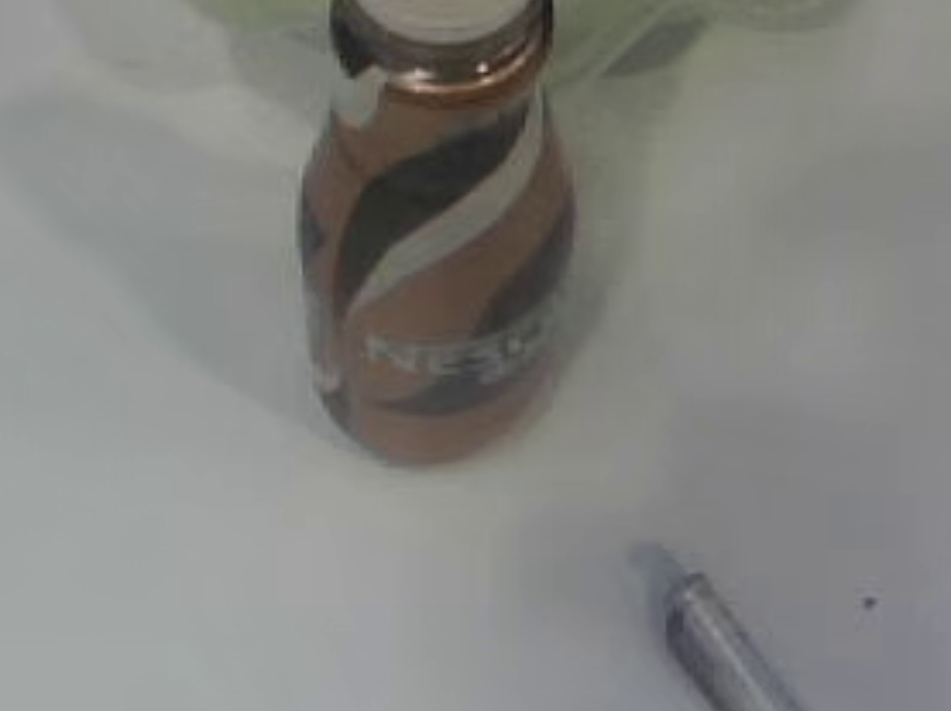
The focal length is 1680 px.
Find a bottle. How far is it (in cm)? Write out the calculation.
Position in the image: (437, 180)
Endpoints: (321, 140), (557, 140)
Size in the image = 557 - 321 = 236 px
Physical size ≈ 4.3 cm
Depth = focal length * physical size / size in the image = 1680 * 4.3 / 236 = 30.6 cm
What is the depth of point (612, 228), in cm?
42.5
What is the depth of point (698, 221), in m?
0.426
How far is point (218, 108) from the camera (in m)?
0.439
